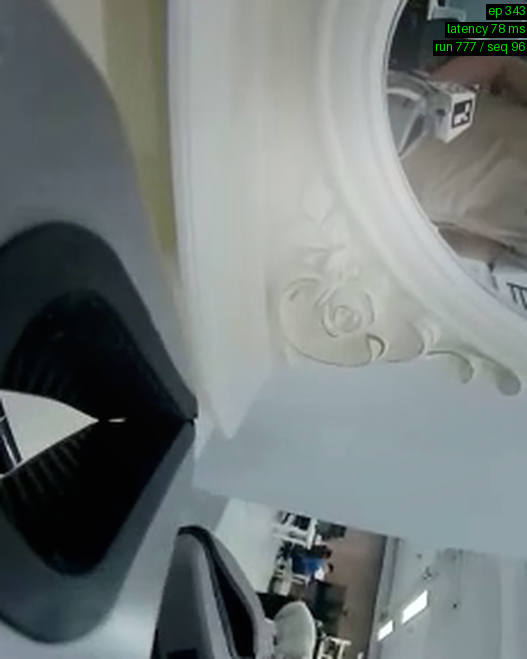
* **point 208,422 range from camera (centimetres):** 38
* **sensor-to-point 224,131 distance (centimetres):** 27
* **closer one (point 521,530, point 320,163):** point 320,163
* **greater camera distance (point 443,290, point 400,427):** point 400,427
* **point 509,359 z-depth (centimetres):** 32
